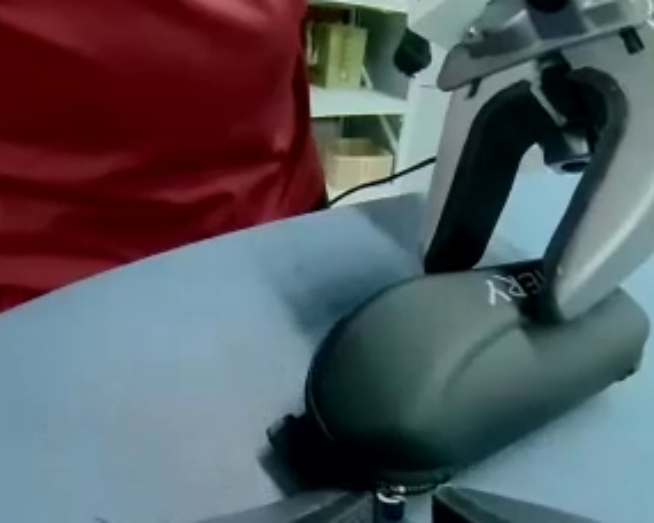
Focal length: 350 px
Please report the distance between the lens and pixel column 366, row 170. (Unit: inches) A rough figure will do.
60 inches from the camera.

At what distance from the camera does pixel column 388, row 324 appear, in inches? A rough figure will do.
It's 4 inches away.

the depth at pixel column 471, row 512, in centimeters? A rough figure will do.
Somewhere near 8 centimeters.

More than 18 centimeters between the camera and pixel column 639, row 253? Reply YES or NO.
NO

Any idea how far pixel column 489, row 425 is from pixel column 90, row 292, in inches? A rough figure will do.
I'd say 9 inches.

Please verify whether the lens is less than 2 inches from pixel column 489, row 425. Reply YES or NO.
NO

